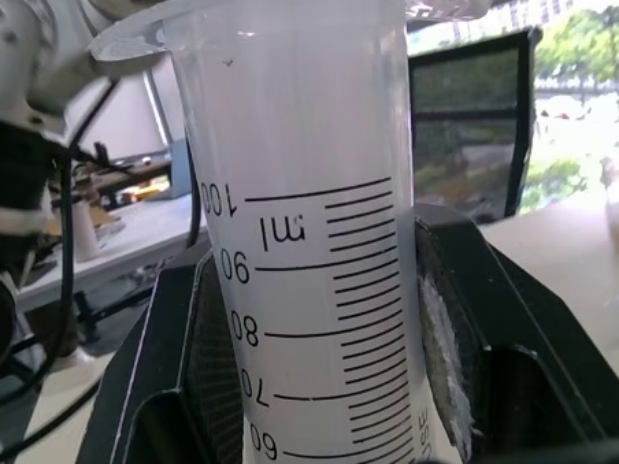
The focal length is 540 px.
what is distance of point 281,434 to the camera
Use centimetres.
8.3 centimeters
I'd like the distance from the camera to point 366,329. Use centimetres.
7.9 centimeters
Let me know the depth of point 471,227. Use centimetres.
8.1 centimeters
